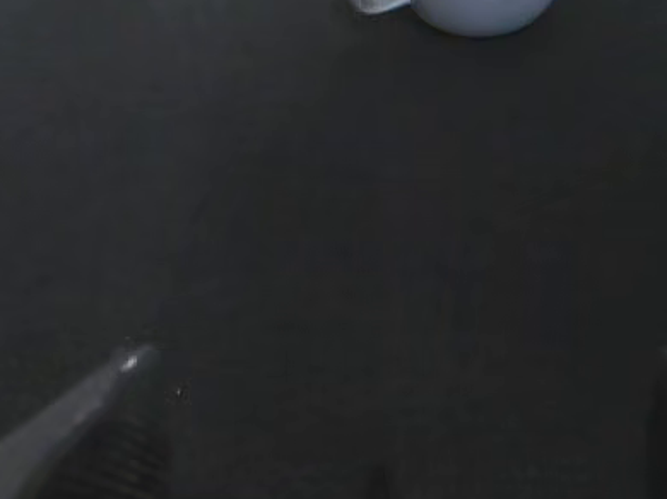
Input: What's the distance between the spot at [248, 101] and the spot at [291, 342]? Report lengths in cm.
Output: 14.1 centimeters
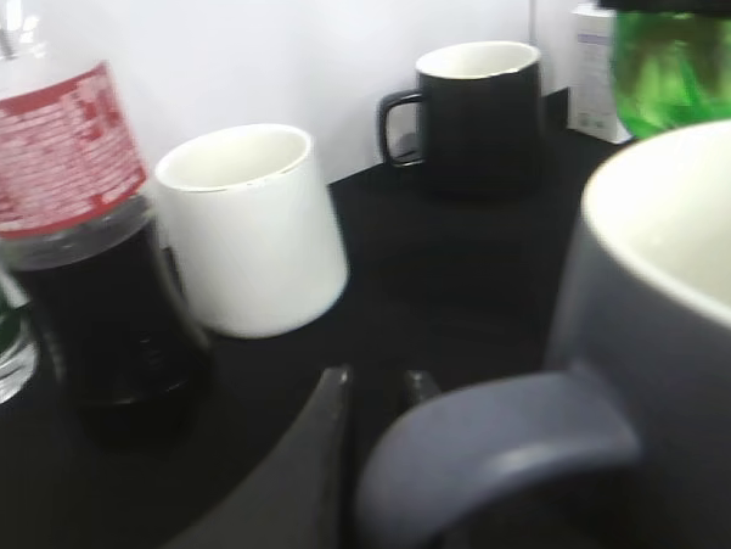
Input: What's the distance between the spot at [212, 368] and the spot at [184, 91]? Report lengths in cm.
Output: 18.9 centimeters
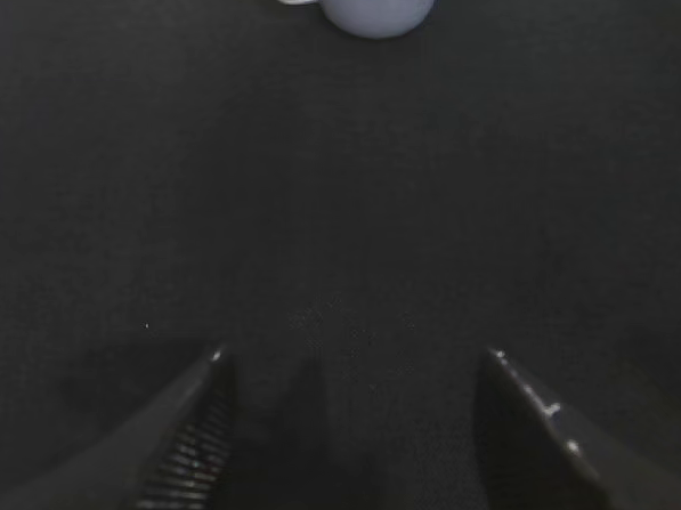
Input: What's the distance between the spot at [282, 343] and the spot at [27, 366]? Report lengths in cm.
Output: 12.3 centimeters
